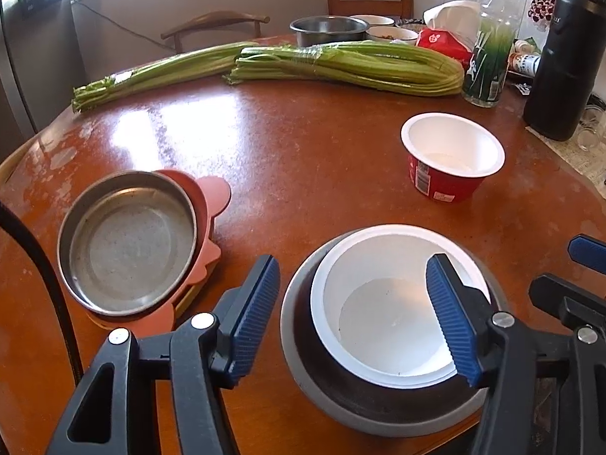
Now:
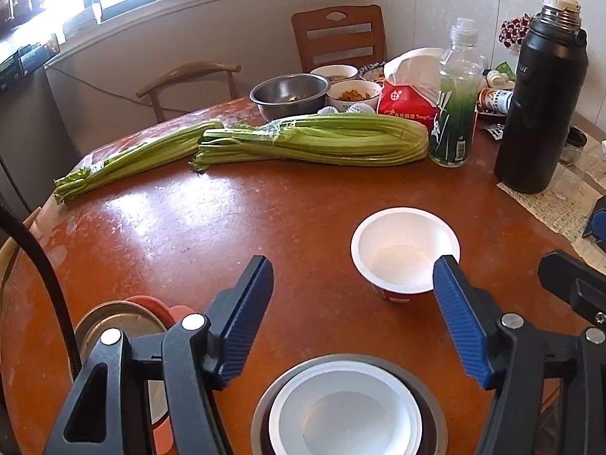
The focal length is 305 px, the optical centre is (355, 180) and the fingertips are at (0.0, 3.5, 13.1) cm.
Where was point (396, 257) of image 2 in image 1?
[439, 159]
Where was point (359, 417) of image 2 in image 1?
[406, 308]
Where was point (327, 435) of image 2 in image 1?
[371, 326]
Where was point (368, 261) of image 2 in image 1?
[418, 148]
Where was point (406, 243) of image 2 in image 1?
[448, 152]
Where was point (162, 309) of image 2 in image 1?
[188, 180]
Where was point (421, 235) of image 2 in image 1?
[465, 143]
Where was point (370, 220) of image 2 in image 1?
[417, 118]
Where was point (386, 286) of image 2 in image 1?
[437, 166]
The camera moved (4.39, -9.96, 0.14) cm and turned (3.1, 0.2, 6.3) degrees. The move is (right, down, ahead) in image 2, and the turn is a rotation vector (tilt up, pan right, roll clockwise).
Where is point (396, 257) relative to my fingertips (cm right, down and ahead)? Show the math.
Same point in image 1: (439, 159)
Lens distortion: small
With the camera's turn undone = (439, 159) rotated by (-3.1, -0.2, -6.3) degrees = (436, 167)
Disparity in y = 167 - 257 = -90 px
Pixels from centre = 167 - 180 = -13 px
Depth = (focal length · move down - pixels from centre · move ahead) / disparity = (305 · (-9.96) - (-13) · 0.14) / (-90) = (-3037.8 - (-1.82)) / (-90) = -3035.98 / (-90) = 33.7 cm
Right of the camera ≈ 4.6 cm
Down from the camera ≈ 8.7 cm
Offset = (right, down, depth) - fingertips = (4.6, 8.7, 33.7) - (0.0, 3.5, 13.1) = (4.6, 5.2, 20.6) cm
Between the fingers? no
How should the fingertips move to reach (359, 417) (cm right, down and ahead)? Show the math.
Same point in image 1: (406, 308)
Lens distortion: too large to triangulate
Depth by eye ≈ 19.9 cm
Right of the camera ≈ 0.3 cm
Down from the camera ≈ 19.7 cm
Offset = (right, down, depth) - fingertips = (0.3, 19.7, 19.9) - (0.0, 3.5, 13.1) = (0.3, 16.2, 6.8) cm
Between the fingers? no
